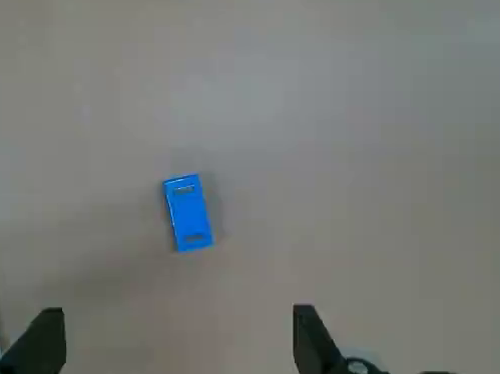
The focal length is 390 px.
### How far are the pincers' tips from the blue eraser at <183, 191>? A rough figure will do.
About 41 cm

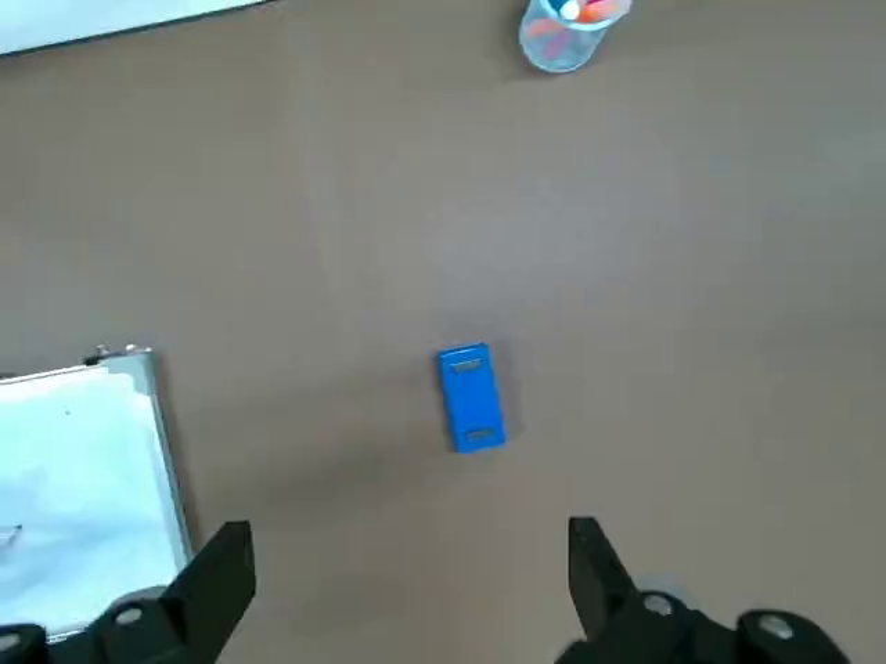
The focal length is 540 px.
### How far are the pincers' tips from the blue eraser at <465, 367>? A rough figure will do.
About 39 cm

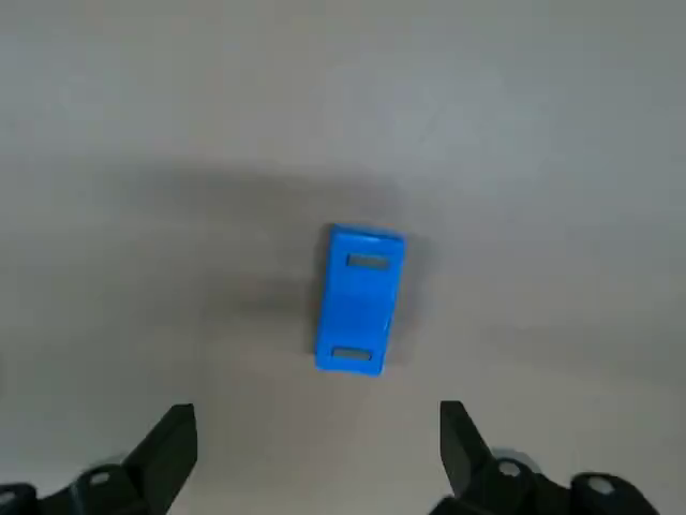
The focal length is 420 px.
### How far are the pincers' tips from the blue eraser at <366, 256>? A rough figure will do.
About 15 cm

